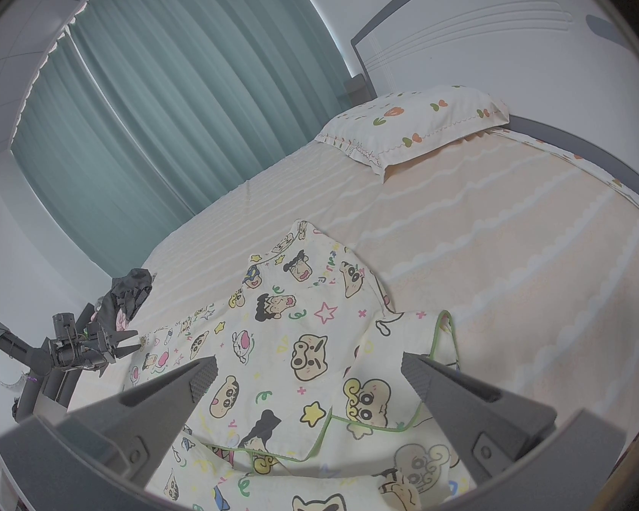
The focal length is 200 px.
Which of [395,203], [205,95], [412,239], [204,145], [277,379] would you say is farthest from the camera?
[204,145]

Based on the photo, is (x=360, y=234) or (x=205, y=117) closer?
(x=360, y=234)

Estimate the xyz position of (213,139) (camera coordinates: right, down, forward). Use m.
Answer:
(-0.768, -0.874, 1.214)

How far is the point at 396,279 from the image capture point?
21.4cm

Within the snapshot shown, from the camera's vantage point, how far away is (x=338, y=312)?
0.697ft

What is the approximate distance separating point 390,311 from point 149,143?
191.0 centimetres

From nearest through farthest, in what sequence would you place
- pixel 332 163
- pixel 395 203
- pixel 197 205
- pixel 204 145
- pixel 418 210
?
1. pixel 418 210
2. pixel 395 203
3. pixel 332 163
4. pixel 204 145
5. pixel 197 205

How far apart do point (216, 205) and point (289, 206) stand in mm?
808

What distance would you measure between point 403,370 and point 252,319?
0.219m

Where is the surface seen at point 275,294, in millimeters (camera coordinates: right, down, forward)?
(-62, 56, 273)

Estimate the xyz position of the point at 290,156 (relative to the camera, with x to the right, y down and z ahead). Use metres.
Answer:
(-0.156, -0.556, 1.036)

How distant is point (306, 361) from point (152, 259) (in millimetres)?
1406

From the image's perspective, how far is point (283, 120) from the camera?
1.250 m

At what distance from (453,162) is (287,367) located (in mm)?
444

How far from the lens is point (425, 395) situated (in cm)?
7.2

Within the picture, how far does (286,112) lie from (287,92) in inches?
6.13

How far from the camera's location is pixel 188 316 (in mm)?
355

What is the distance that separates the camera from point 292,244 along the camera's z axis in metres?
0.345

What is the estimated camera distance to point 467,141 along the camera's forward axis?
1.173ft

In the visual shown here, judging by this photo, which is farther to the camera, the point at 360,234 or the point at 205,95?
the point at 205,95

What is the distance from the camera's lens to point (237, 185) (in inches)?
57.47

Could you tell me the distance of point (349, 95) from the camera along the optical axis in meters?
1.114

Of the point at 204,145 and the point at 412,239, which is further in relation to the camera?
the point at 204,145
